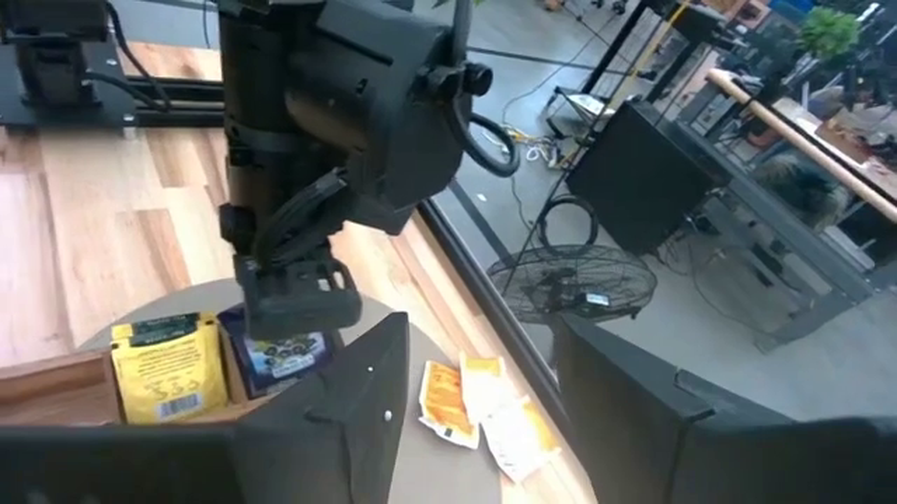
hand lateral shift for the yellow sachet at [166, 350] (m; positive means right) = -0.22
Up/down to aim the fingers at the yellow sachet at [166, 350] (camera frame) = down
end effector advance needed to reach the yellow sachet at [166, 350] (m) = 0.19
